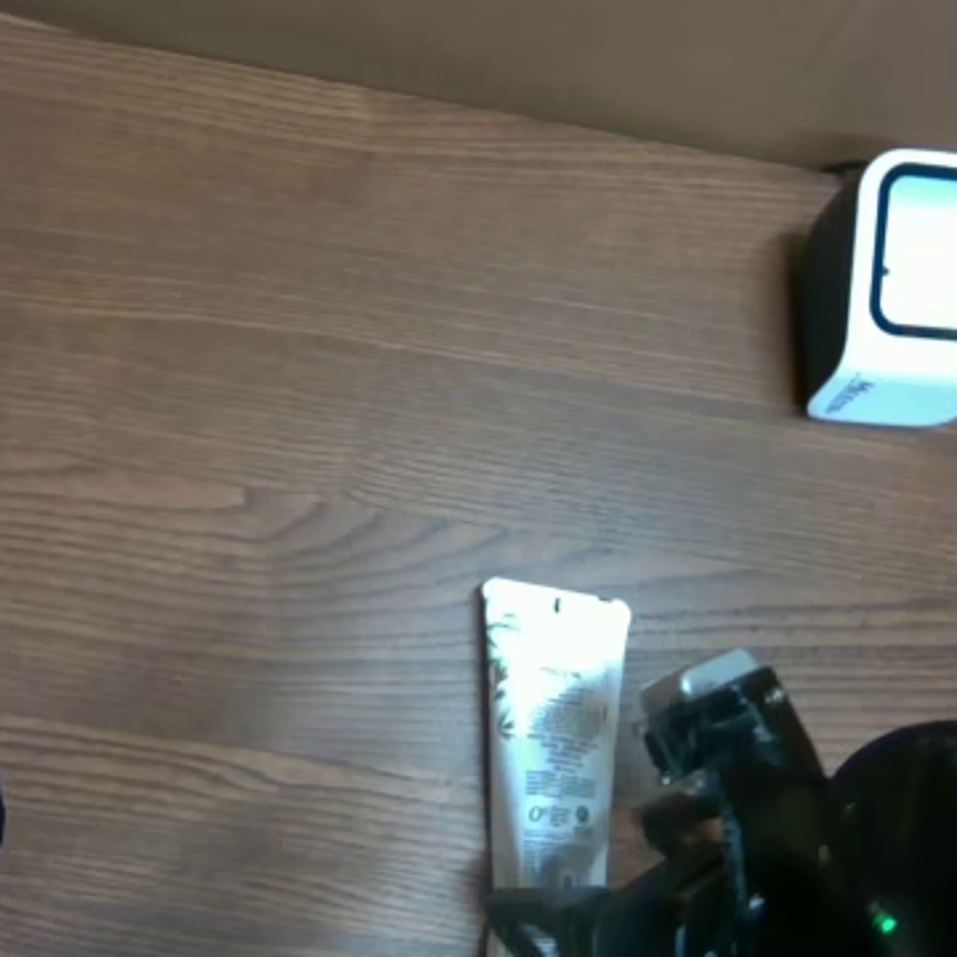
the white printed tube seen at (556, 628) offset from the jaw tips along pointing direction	0.28 m
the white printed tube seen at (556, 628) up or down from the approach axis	down
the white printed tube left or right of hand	right
